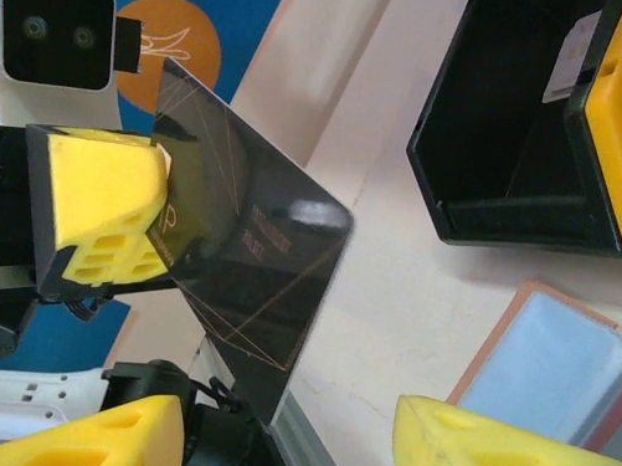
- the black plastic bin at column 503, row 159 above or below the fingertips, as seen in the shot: Above
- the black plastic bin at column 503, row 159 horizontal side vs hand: Right
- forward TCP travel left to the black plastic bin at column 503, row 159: 9 in
